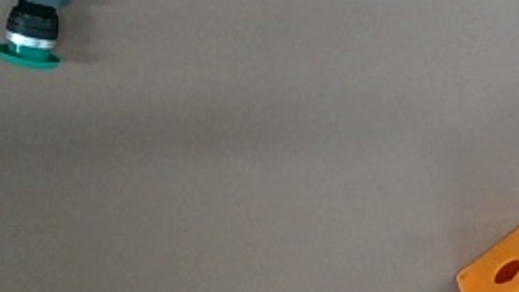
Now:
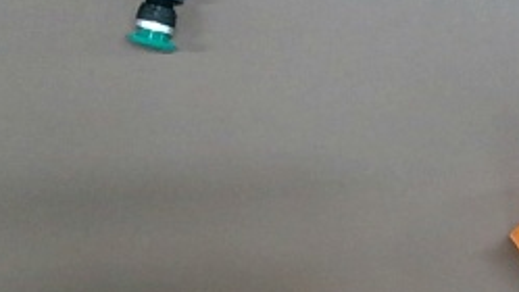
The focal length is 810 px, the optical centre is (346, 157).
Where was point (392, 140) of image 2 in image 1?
[326, 172]
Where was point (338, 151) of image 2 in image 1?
[261, 182]
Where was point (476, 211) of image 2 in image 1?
[419, 251]
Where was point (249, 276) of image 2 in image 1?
out of view
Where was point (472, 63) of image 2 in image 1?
[423, 87]
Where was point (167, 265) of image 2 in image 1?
out of view
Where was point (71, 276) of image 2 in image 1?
out of view
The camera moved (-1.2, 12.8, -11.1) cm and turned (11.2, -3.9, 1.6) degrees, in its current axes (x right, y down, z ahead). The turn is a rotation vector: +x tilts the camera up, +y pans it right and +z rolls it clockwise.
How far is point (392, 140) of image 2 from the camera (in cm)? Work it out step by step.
Match in image 1: (326, 172)
Lens distortion: small
Corrected for the turn = (326, 172) rotated by (-11.2, 3.9, -1.6) degrees = (384, 333)
Parallax in y = 333 - 140 = 193 px
Pixels from centre = 333 - 157 = 176 px
Depth = (focal length * move down - pixels from centre * move ahead) / parallax = (810 * 12.8 - 176 * (-11.1)) / 193 = (10368 - (-1953.6)) / 193 = 12321.6 / 193 = 63.8 cm
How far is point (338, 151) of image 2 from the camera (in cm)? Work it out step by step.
Match in image 1: (261, 182)
Lens distortion: small
Corrected for the turn = (261, 182) rotated by (-11.2, 3.9, -1.6) degrees = (318, 345)
Parallax in y = 345 - 151 = 194 px
Pixels from centre = 345 - 157 = 188 px
Depth = (focal length * move down - pixels from centre * move ahead) / parallax = (810 * 12.8 - 188 * (-11.1)) / 194 = (10368 - (-2086.8)) / 194 = 12454.8 / 194 = 64.2 cm
